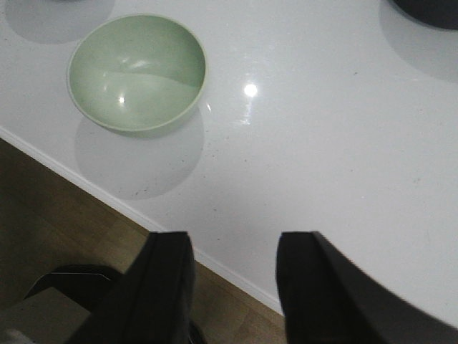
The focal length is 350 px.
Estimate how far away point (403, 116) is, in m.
0.391
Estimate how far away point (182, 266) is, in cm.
9.2
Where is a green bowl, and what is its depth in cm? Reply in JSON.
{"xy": [137, 71], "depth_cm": 39.2}
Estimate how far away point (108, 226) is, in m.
1.105
